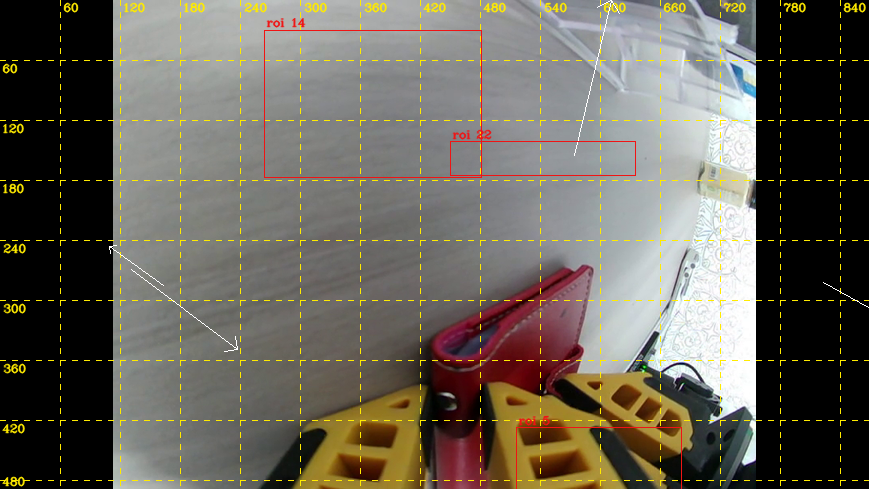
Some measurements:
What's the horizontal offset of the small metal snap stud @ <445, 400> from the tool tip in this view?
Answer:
0.2 cm to the left.
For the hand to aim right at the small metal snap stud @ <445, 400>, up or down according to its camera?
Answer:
Up.
